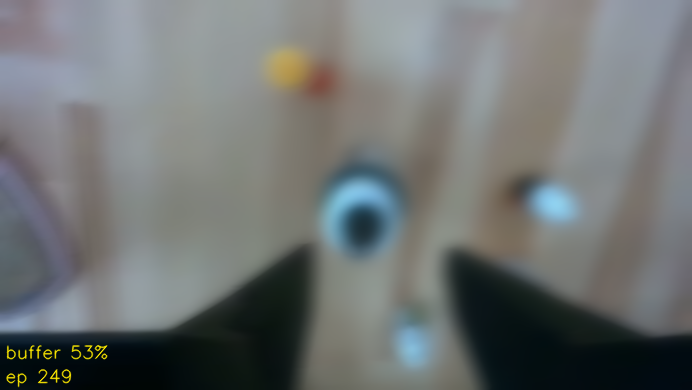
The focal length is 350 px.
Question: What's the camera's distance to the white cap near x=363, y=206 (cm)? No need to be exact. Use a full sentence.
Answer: The white cap near x=363, y=206 has a depth from the camera of 12 centimeters.

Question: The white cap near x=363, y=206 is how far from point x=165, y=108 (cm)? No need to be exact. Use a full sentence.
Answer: From point x=165, y=108 to the white cap near x=363, y=206 it is 16 centimeters.

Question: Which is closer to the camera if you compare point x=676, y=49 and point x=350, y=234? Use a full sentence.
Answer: Between point x=676, y=49 and point x=350, y=234, the one closer to the camera is point x=350, y=234.

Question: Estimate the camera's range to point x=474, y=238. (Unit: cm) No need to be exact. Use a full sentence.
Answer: From the viewpoint of this photo, point x=474, y=238 is 23 centimeters away.

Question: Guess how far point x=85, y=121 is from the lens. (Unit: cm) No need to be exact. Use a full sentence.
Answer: Along the camera's viewing axis, point x=85, y=121 is 22 centimeters out.

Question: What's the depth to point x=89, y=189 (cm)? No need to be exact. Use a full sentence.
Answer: Point x=89, y=189 lies at roughly 23 centimeters from the camera.

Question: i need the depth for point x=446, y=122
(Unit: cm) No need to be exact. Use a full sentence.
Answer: The estimated depth of point x=446, y=122 from the camera is 21 centimeters.

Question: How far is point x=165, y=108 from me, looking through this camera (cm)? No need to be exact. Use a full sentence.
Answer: The distance between the camera and point x=165, y=108 comes out to 22 centimeters.

